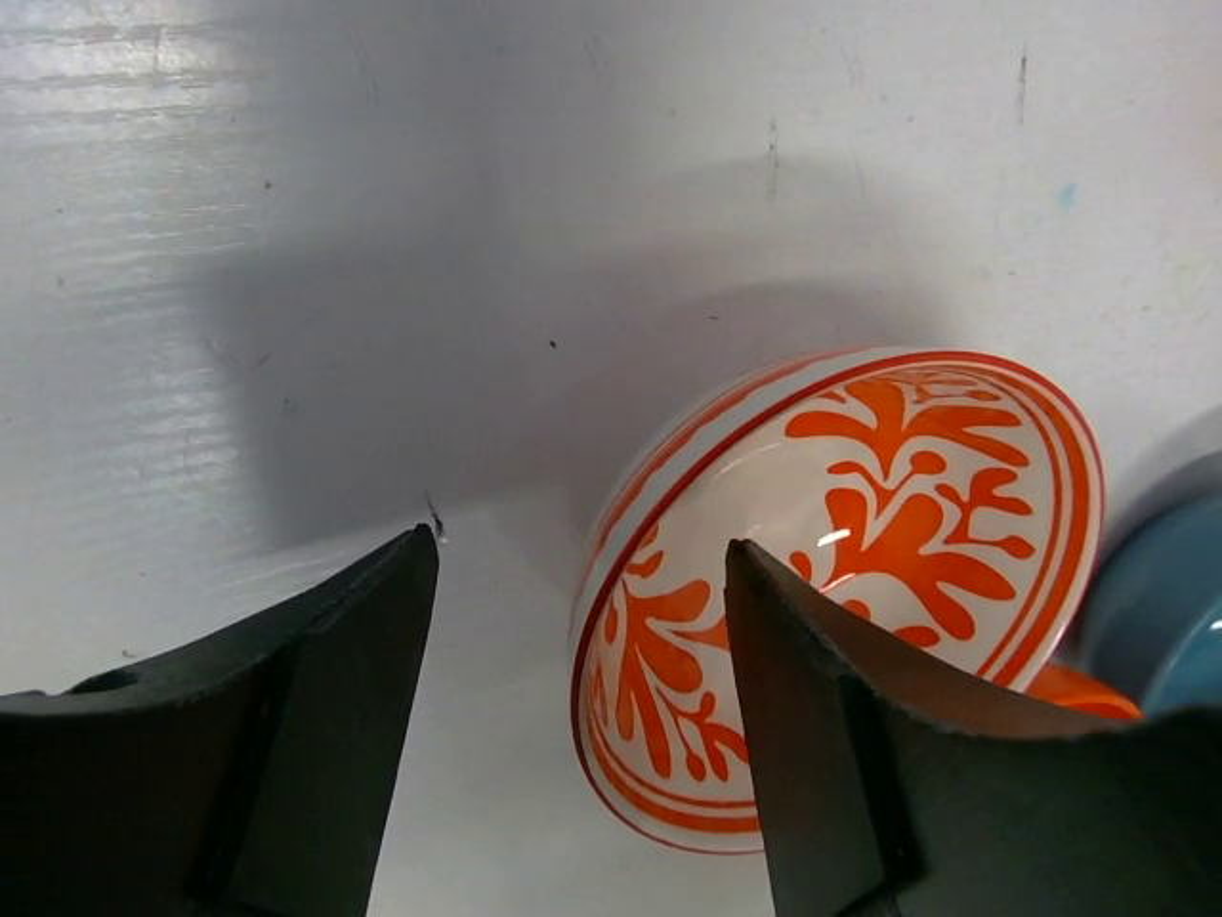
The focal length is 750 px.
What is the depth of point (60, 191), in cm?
11.9
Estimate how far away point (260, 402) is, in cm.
14.3
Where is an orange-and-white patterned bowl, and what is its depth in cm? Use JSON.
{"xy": [927, 482], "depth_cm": 17.4}
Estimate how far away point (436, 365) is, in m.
0.15
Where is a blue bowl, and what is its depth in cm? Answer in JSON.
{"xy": [1152, 612], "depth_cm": 23.0}
